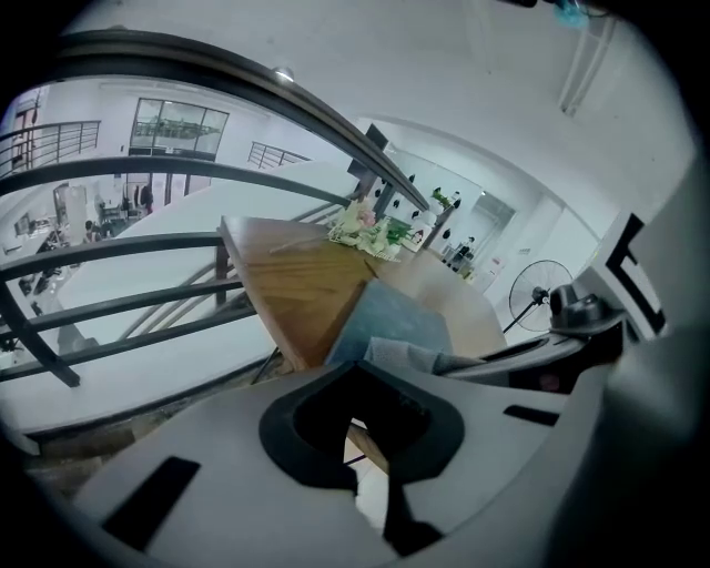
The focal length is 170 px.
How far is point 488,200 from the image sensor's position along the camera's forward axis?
304.5 cm

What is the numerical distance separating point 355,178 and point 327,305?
2948 millimetres

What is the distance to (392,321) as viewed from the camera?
194mm

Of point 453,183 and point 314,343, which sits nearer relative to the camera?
point 314,343

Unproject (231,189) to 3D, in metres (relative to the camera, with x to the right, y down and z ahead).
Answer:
(-1.233, -0.933, 1.347)

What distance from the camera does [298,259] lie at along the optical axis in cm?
23.7

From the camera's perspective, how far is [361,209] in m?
0.39

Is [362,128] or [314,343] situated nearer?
[314,343]

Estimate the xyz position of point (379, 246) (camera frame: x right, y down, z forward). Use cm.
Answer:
(6.5, -8.3, 39.5)

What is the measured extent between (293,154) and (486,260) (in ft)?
17.54

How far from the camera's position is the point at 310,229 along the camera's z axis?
345 millimetres

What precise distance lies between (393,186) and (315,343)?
0.84 metres

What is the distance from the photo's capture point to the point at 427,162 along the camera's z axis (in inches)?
137.02

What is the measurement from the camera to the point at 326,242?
330 millimetres

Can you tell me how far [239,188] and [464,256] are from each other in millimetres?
4552

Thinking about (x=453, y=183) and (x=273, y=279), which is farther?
(x=453, y=183)

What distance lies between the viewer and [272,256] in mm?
211

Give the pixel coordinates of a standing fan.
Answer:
(531, 300)
